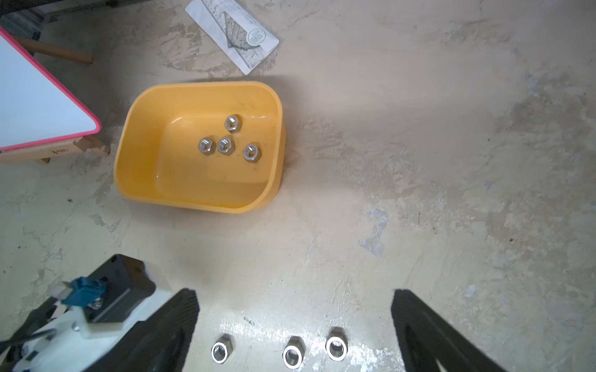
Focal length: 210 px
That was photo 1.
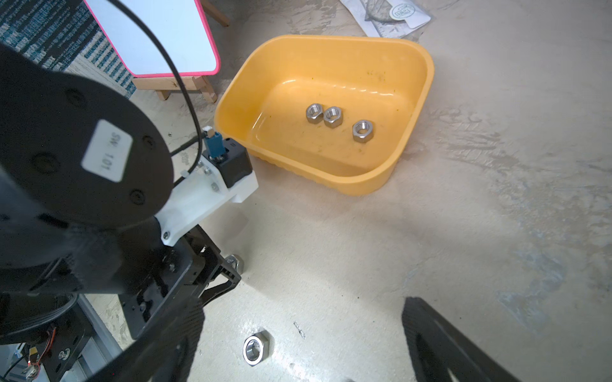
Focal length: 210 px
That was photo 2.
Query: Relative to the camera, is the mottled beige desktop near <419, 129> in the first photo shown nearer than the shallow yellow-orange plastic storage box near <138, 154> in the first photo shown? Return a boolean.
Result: True
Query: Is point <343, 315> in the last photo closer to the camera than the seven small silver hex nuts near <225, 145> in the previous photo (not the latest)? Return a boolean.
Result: True
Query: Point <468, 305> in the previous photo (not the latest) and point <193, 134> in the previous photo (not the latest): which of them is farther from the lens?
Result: Point <193, 134> in the previous photo (not the latest).
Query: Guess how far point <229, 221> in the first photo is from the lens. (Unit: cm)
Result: 32 cm.
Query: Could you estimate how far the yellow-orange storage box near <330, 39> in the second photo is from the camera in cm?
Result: 27 cm.
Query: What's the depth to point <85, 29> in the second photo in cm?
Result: 50 cm.
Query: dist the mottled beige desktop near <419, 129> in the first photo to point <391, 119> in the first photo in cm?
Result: 4 cm.
